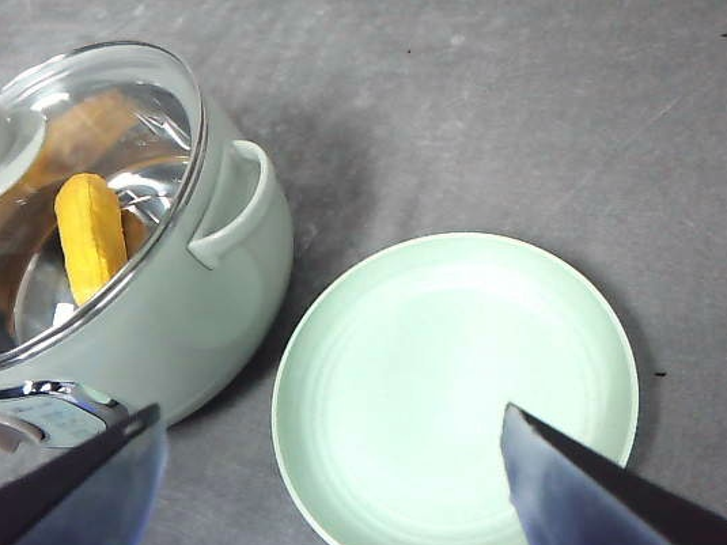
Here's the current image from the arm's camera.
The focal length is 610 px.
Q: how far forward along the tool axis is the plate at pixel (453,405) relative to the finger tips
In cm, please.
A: About 19.0 centimetres.
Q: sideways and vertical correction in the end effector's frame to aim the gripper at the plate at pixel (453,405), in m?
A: 0.069 metres to the right; 0.110 metres down.
